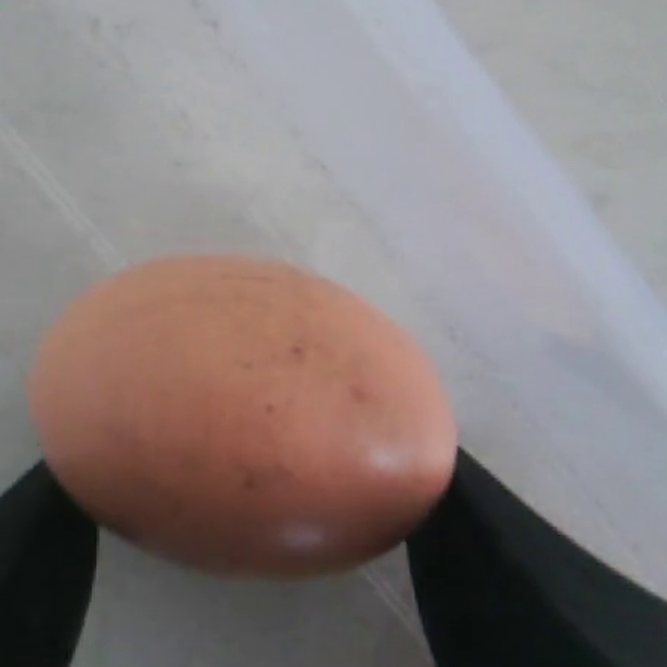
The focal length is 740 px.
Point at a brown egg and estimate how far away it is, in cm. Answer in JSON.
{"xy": [234, 414], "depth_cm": 8.4}
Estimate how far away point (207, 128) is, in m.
0.124
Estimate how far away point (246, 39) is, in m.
0.124
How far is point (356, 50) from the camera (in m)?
0.125
